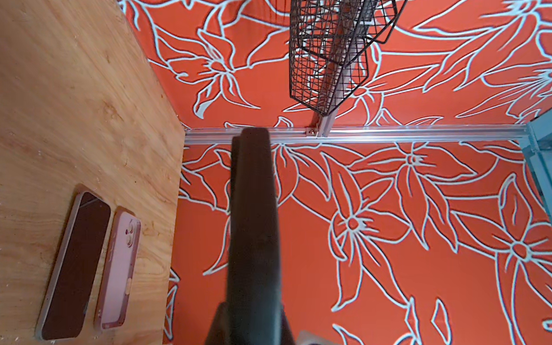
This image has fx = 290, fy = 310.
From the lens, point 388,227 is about 31.9 inches away.
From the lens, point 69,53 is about 12.2 inches away.
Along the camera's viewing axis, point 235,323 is 2.5 inches out.
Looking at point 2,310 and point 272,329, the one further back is point 2,310.
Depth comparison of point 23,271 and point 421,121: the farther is point 421,121.
